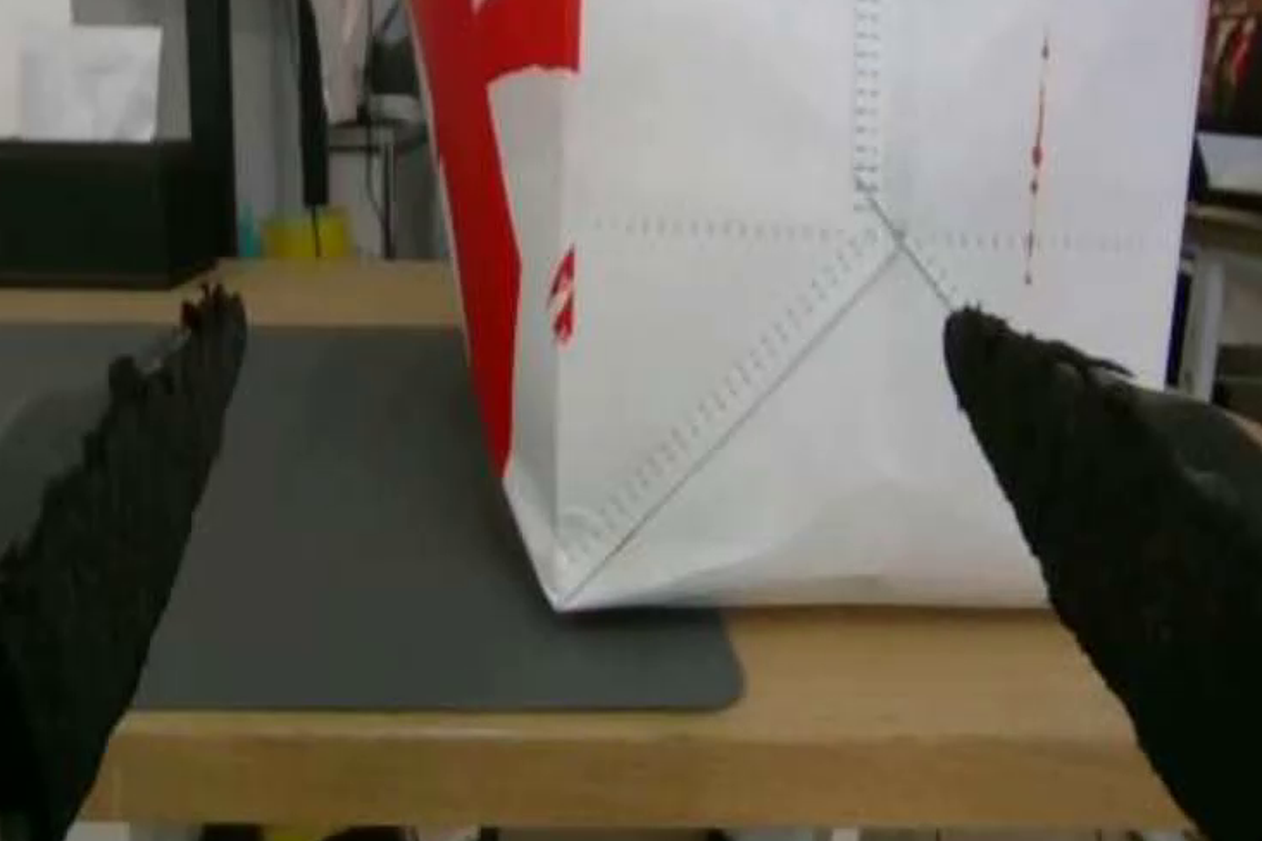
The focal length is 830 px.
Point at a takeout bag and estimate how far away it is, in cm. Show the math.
Position in the image: (800, 155)
Edge pixels: (437, 158), (1190, 158)
Size in the image = 1190 - 437 = 753 px
Physical size ~ 25.1 cm
Depth = focal length * physical size / size in the image = 830 * 25.1 / 753 = 27.7 cm
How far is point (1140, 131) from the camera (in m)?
0.261
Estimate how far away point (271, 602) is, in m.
0.295
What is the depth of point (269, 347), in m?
0.563
